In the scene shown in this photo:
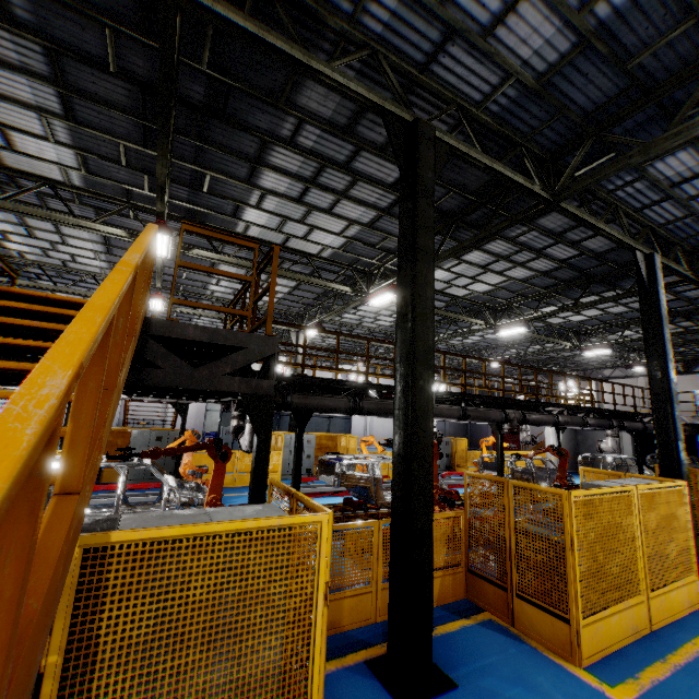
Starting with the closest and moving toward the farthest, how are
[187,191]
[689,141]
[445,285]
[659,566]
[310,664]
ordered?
[310,664]
[659,566]
[689,141]
[187,191]
[445,285]

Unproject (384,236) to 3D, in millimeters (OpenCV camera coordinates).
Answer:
(1192, -3795, 11734)

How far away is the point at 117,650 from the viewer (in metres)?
2.45

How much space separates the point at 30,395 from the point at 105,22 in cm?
767

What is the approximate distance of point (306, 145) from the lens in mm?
7977

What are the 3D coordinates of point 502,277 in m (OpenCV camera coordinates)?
(6.38, -2.98, 14.54)

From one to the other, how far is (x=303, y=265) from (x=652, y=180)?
11.0m

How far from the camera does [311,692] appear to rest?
3.01 meters

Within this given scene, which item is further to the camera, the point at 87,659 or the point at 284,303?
the point at 284,303

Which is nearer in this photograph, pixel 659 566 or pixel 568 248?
pixel 659 566

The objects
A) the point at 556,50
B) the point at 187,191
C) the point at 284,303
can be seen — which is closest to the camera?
the point at 556,50

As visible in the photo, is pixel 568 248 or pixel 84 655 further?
pixel 568 248

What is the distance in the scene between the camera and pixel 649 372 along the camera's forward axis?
9.20 metres

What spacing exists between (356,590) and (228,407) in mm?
8297

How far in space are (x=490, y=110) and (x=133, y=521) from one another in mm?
8584

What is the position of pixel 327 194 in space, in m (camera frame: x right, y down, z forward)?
(-0.62, -4.29, 9.70)

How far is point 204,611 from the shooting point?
2.74 metres

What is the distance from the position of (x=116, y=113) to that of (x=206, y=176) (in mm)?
2157

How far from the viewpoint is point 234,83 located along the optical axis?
21.2 ft

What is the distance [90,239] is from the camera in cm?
1307

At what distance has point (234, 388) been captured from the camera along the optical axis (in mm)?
4480

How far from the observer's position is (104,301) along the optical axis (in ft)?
5.32

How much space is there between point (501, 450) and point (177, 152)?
13.3 metres
